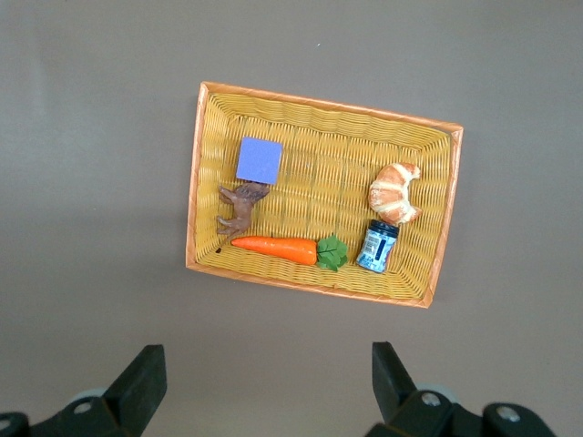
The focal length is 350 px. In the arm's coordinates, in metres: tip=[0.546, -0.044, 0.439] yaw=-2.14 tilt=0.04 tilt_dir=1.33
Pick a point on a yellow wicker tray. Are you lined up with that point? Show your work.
Yellow wicker tray: at (194, 183)
Going straight down, the gripper lands at: (293, 222)
Offset right in the image ~ -0.145 m
Offset up in the image ~ 0.070 m
Image right, in the arm's axes = (cos(yaw), sin(yaw)) = (cos(-2.14), sin(-2.14)) = (-0.539, -0.842)
Image up, in the arm's axes = (-sin(yaw), cos(yaw)) = (0.842, -0.539)
Move = offset right * image right + offset up * image up = -0.145 * (-0.539, -0.842) + 0.070 * (0.842, -0.539) = (0.137, 0.084) m
New position = tip + move = (0.546, -0.044) + (0.137, 0.084) = (0.683, 0.040) m
Distance to move = sqrt(0.137**2 + 0.084**2) = 0.161 m
Lined up (within 0.02 m)? 0.161 >= 0.02, so no
